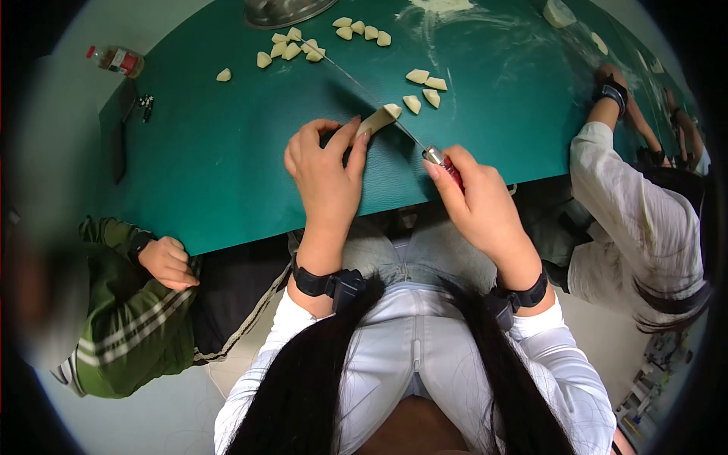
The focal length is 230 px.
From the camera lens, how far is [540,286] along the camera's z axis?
206 millimetres

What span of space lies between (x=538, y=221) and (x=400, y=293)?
0.408 meters

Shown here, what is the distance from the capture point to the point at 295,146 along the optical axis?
25.5cm

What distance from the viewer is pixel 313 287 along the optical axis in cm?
29.5

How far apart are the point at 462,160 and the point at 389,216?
1.411 feet

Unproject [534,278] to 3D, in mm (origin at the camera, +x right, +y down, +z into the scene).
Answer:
(191, 57, 206)

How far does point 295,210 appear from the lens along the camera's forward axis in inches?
12.47

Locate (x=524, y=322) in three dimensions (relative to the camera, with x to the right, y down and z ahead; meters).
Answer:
(0.215, 0.126, 0.238)

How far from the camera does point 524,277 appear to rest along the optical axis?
202 mm

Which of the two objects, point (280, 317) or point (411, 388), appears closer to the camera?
point (411, 388)

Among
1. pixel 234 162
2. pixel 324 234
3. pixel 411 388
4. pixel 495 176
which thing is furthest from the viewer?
pixel 234 162

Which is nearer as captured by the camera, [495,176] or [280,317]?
[495,176]

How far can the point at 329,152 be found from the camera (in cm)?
24.4

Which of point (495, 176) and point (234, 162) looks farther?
point (234, 162)

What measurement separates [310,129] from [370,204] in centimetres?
12.2

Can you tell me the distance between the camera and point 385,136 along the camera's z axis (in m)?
0.295

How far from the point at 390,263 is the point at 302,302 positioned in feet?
0.732

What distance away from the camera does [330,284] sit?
11.83 inches

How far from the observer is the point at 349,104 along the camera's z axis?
284 mm

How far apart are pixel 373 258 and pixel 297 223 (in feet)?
0.608

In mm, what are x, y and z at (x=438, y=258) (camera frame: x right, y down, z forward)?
(148, 60, 436)

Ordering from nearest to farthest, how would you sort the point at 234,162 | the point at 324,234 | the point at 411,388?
the point at 411,388
the point at 324,234
the point at 234,162

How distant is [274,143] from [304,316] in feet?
0.813
